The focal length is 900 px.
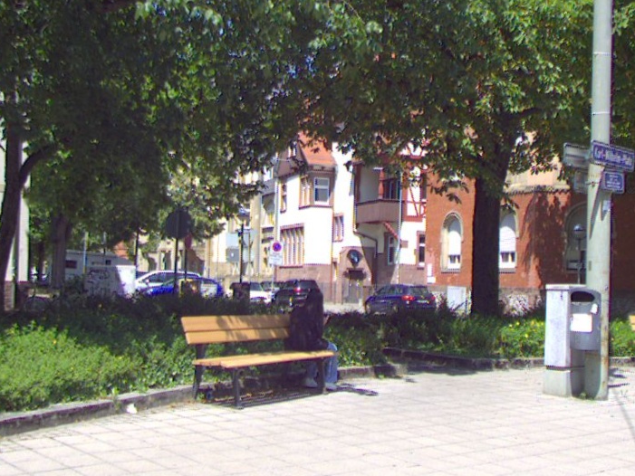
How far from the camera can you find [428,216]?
45.5 meters

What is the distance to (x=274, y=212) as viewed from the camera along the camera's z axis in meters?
67.5

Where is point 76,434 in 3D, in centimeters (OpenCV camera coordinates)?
(-186, 146, 672)

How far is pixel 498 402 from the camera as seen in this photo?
388 inches

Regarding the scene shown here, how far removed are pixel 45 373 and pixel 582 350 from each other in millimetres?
6690

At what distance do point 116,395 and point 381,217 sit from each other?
156 ft

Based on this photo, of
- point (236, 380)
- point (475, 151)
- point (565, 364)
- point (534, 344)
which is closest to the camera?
point (236, 380)

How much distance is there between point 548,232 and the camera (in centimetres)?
3674

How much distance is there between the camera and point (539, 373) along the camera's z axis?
1306 cm

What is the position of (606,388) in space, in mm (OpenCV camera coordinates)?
(3460, 1762, 11031)

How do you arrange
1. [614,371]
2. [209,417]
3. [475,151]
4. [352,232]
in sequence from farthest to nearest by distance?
[352,232] > [475,151] > [614,371] > [209,417]

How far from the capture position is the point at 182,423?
7433 mm

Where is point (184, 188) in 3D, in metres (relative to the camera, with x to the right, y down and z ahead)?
(-7.65, -2.66, 50.97)

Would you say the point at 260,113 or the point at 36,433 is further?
the point at 260,113

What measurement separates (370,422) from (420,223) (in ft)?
159

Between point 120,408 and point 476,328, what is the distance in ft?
28.4

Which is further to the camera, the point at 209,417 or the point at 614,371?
the point at 614,371

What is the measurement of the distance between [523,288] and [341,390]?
2847cm

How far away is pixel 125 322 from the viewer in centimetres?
1074

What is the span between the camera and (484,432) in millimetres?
8063

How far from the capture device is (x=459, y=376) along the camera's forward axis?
12081 millimetres

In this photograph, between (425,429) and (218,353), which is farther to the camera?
(218,353)

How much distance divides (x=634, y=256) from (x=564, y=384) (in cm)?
2739
